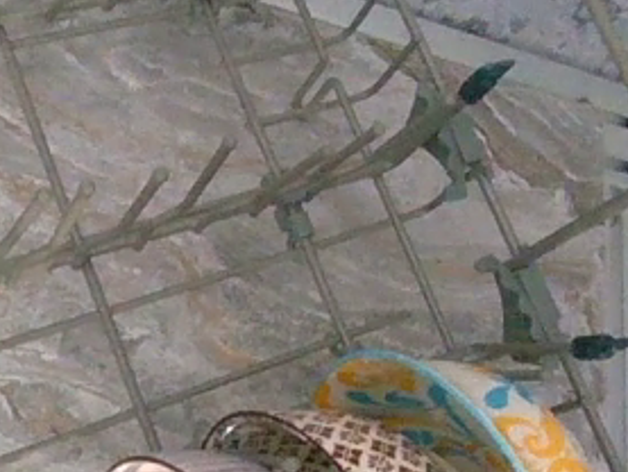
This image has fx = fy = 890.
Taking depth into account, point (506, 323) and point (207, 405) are 12.5 cm apart.
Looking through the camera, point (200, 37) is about 43.1 cm away.
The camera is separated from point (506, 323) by 35.3 cm.
